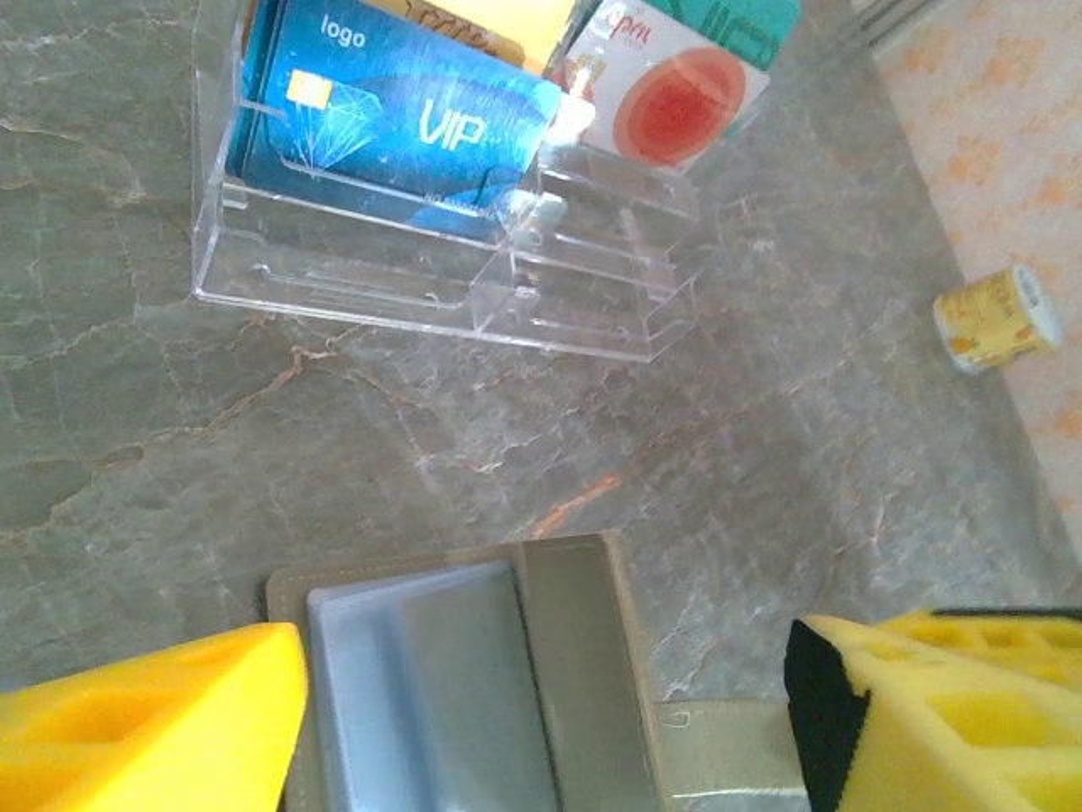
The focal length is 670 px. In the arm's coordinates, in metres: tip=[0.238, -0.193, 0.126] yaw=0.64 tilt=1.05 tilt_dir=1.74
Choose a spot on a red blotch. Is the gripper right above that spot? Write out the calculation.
Red blotch: pixel (677, 105)
Going straight down, the gripper lands at: (279, 682)
Gap right in the picture: about 0.095 m
Gap up in the picture: about 0.207 m
Picture right, in the arm's axes = (cos(yaw), sin(yaw)) = (cos(0.64), sin(0.64)) = (0.802, 0.597)
Picture up, in the arm's axes = (-sin(yaw), cos(yaw)) = (-0.597, 0.802)
Move = gap right * picture right + gap up * picture up = 0.095 * (0.802, 0.597) + 0.207 * (-0.597, 0.802) = (-0.047, 0.223) m
New position = tip + move = (0.238, -0.193) + (-0.047, 0.223) = (0.191, 0.030) m
Distance to move = sqrt((-0.047)^2 + 0.223^2) = 0.228 m
Lined up (within 0.02 m)? 0.228 >= 0.02, so no
